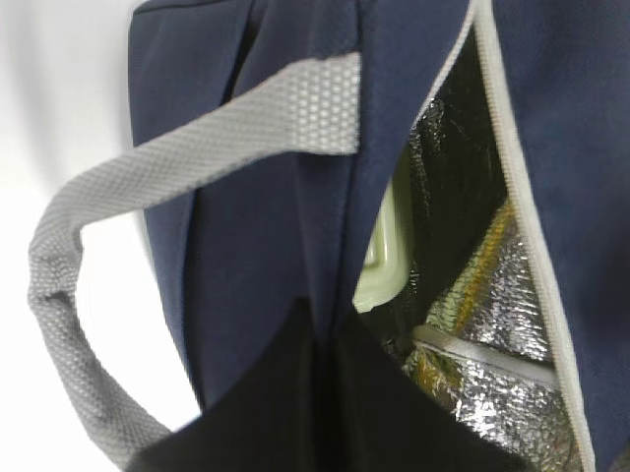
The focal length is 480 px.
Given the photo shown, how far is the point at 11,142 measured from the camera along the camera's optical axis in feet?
0.895

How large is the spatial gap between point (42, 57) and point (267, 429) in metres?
0.281

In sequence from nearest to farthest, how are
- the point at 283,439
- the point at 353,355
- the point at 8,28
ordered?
1. the point at 283,439
2. the point at 353,355
3. the point at 8,28

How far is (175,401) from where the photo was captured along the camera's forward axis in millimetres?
308

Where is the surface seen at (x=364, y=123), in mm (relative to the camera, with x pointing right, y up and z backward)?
(10, 19, -96)

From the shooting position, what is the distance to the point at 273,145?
0.330 ft

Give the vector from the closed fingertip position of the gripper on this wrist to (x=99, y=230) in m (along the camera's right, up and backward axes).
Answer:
(-0.130, 0.026, -0.168)

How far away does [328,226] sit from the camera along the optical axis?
0.337 ft

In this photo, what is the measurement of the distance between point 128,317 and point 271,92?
24.0 centimetres

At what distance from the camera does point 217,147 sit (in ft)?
0.340

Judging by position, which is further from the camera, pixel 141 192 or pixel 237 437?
pixel 141 192

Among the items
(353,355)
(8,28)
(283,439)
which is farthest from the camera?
(8,28)

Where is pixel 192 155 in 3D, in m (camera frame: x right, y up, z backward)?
(-0.027, 0.014, -0.105)

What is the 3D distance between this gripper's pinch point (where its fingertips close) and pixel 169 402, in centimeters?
22.5

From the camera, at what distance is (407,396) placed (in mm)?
76

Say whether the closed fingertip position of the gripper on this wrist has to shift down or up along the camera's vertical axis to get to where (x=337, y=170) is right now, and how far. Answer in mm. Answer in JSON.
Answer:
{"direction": "up", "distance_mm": 42}

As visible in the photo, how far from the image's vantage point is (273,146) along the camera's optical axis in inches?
3.97

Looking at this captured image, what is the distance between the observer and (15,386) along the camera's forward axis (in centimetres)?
28.3

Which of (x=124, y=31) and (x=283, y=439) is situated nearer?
(x=283, y=439)

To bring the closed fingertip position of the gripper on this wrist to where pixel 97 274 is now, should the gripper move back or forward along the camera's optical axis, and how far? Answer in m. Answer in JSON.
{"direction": "forward", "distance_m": 0.169}

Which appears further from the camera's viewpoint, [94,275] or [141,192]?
[94,275]

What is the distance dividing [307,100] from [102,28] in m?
0.236

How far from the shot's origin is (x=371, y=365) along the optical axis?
86mm

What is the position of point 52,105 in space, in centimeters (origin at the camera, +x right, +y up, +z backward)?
(-14.9, 6.5, -27.7)

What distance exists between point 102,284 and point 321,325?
0.227m

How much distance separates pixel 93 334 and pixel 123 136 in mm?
120

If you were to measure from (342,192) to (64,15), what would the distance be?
0.253m
